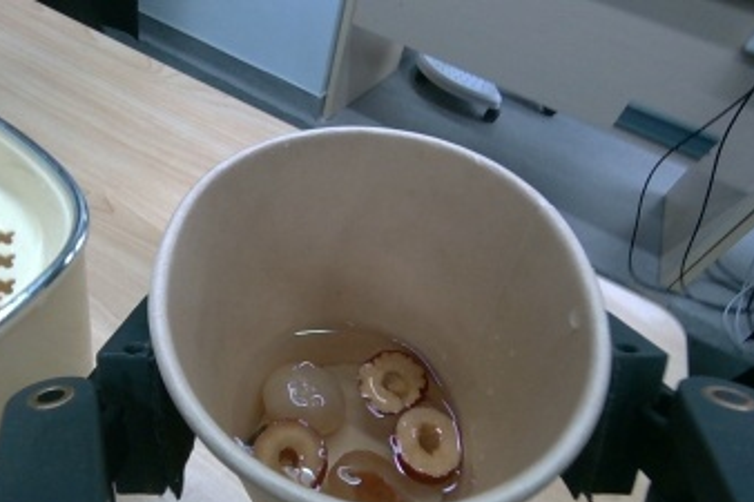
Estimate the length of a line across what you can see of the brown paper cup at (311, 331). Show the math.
True size ≈ 6.6 cm
Edges: (150, 331), (607, 331)
Apparent size = 607 - 150 = 457 px
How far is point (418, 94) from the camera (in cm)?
187.4
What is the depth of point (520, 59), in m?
1.236
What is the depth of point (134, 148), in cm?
38.0
